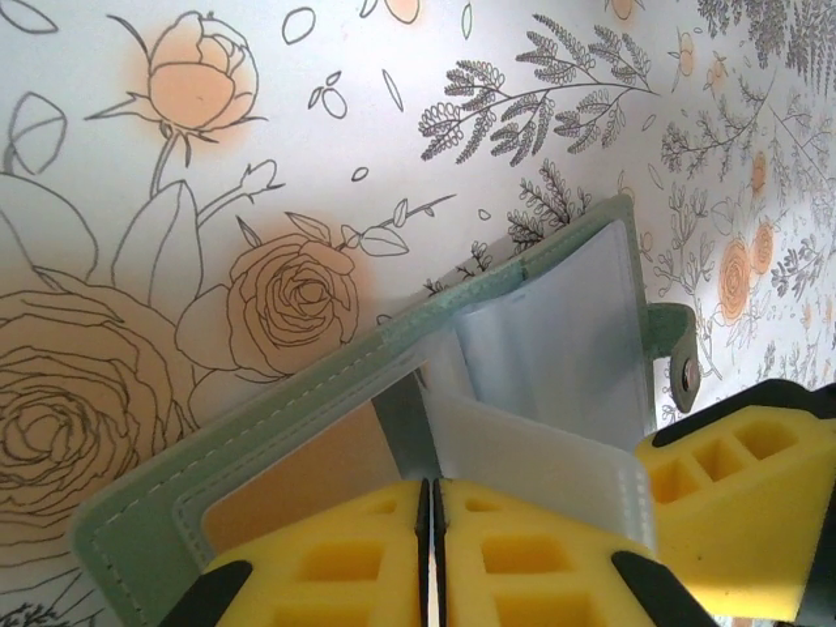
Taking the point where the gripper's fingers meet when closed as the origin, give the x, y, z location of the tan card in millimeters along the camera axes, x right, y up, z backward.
(-22, 6, 4)

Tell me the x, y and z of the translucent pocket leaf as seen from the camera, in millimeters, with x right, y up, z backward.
(22, -25, -89)

